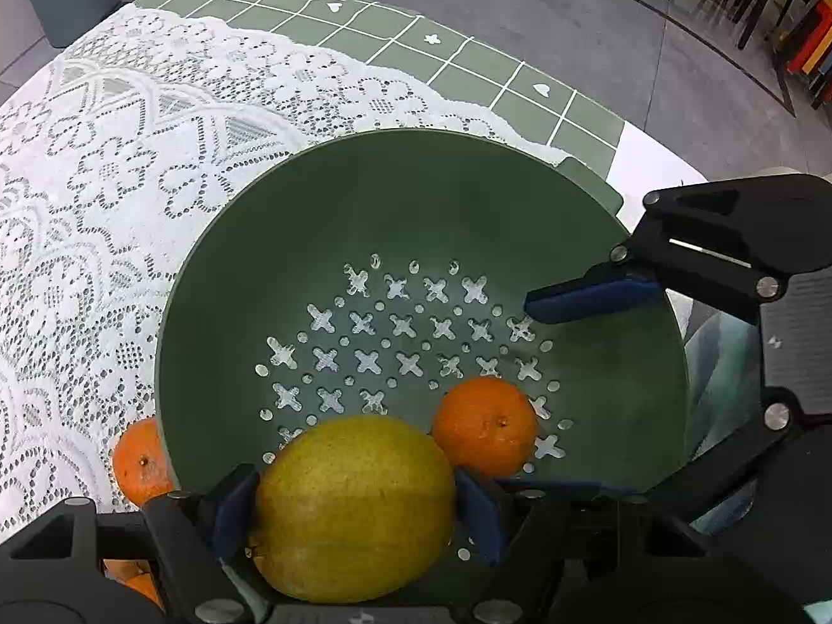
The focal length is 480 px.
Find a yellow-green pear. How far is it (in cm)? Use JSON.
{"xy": [352, 506], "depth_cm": 11.8}
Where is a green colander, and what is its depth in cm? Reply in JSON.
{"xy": [422, 217], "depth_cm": 21.9}
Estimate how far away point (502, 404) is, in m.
0.189
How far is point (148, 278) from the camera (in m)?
0.244
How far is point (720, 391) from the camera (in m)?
0.158
